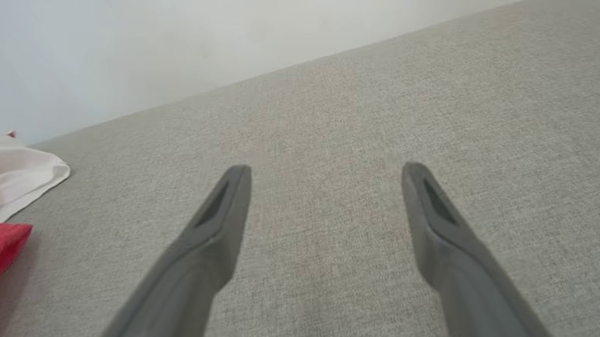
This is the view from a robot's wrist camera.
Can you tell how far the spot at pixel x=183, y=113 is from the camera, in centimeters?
Close to 36.8 centimeters.
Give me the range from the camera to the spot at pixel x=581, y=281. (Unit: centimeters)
Around 13.6 centimeters.
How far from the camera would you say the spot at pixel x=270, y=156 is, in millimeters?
About 260 millimeters.
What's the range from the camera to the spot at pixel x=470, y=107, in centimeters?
It's about 23.7 centimeters away.
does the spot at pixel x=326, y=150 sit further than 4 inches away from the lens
yes
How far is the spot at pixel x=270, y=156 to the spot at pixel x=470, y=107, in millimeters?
About 138 millimeters, straight-line.
